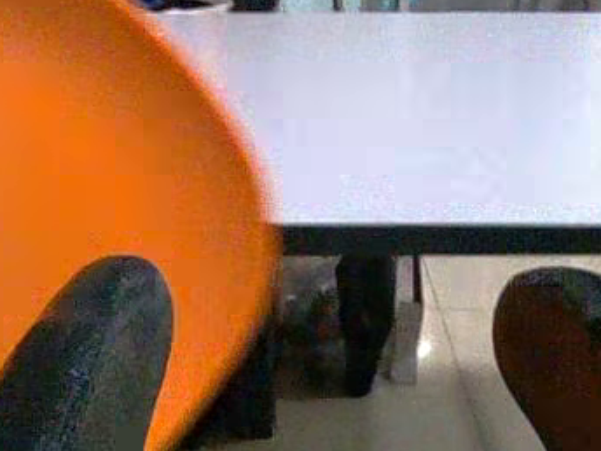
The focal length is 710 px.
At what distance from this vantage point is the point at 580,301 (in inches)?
3.30

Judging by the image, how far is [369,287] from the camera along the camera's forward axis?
1146mm

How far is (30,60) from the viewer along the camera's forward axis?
8.23 inches

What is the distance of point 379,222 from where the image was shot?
31.5 centimetres

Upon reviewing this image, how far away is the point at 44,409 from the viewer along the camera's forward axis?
0.206ft

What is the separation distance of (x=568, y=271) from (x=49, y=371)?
0.210 ft

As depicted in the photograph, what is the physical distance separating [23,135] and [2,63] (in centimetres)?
2.1

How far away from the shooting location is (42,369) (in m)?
0.068

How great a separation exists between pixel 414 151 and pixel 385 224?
11.0 centimetres

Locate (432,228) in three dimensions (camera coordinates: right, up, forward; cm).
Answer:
(5.9, -0.1, 32.0)

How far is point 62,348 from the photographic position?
71mm

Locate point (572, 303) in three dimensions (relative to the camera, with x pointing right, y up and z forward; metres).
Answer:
(0.032, -0.009, 0.085)

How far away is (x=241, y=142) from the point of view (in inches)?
8.93

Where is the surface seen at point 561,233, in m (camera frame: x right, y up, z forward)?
(0.119, -0.004, 0.327)

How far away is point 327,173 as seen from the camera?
379 millimetres
